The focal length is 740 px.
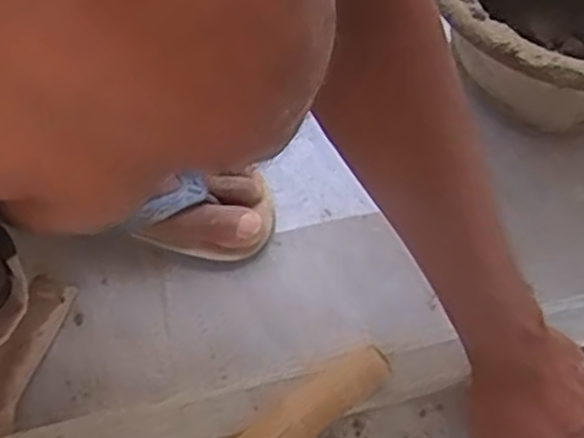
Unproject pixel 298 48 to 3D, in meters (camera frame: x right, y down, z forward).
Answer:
(0.002, -0.049, 0.209)

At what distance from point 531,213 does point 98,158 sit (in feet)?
1.441

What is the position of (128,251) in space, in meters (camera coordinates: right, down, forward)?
(-0.128, 0.025, 0.590)

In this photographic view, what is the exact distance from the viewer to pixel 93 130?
197mm

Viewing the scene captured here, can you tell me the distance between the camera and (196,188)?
0.559 m

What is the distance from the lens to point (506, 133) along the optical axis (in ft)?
1.954

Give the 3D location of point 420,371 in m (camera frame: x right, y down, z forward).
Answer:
(0.087, 0.102, 0.499)

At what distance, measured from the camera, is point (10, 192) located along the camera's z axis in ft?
0.772

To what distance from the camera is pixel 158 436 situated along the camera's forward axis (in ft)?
1.630

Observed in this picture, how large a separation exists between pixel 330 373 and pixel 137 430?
0.442 ft

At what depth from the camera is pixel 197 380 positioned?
54.3 centimetres

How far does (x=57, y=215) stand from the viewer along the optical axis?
256 millimetres

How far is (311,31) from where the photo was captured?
0.209 meters

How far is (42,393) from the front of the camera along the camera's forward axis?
55.1 centimetres
